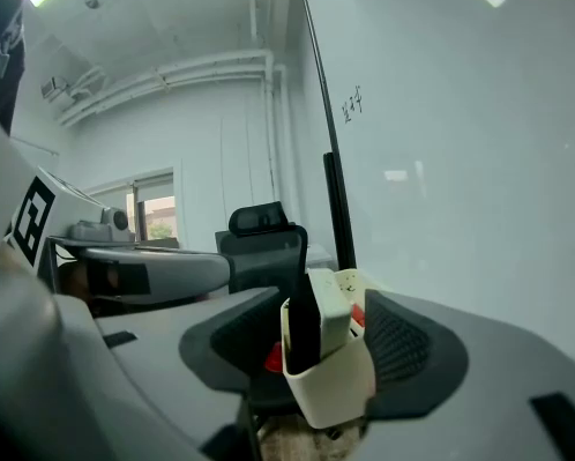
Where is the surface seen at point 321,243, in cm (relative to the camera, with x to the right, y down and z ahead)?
(32.7, 12.8, 168.2)

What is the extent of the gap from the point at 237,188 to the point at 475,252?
1.905 meters

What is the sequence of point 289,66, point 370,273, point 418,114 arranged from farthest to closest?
point 289,66
point 370,273
point 418,114

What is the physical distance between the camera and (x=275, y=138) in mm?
1749

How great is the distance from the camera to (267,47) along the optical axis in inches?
62.17

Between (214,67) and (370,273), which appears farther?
(214,67)

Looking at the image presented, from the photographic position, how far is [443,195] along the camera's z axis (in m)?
0.072

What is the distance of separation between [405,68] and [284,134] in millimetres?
1910

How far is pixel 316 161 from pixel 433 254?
163.5 centimetres

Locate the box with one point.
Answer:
[335, 387]

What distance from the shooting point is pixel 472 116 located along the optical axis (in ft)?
0.133

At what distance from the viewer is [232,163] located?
178.1 cm

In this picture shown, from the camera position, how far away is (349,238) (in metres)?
0.227

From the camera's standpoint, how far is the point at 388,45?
71mm

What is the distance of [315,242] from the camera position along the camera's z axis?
1.809 m

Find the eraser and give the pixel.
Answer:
(326,313)

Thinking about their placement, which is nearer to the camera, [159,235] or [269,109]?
[269,109]

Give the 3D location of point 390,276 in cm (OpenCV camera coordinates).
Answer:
(9.3, 4.5, 14.3)

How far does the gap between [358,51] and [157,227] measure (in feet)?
8.181
